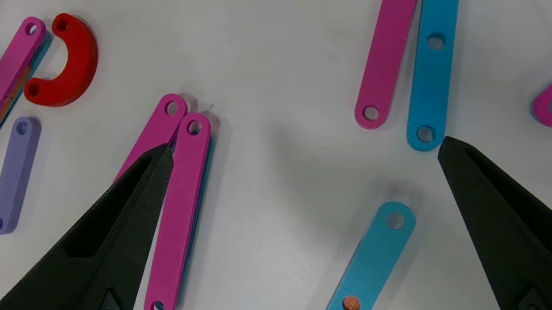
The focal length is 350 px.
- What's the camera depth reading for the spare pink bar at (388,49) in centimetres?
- 19.0 centimetres
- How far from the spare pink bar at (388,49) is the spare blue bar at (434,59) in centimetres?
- 2.5 centimetres
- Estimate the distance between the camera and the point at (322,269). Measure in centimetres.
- 19.6 centimetres
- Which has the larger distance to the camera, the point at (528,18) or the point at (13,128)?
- the point at (13,128)
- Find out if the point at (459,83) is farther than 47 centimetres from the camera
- nope
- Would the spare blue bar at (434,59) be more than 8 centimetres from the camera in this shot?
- yep
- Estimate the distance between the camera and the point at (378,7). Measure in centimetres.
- 20.2 centimetres
